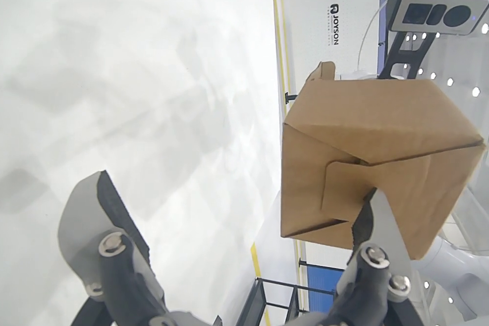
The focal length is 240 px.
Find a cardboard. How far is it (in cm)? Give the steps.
Location: (398, 137)
Edge pixels: (282, 144), (468, 179)
Size in the image = sqrt((468 - 282)^2 + (179 - 144)^2) = 189 px
Actual size: about 8.3 cm
Depth = focal length * actual size / size in the image = 240 * 8.3 / 189 = 10.5 cm
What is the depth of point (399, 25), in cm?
18.0
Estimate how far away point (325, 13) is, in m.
2.45
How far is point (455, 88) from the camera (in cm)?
462.9
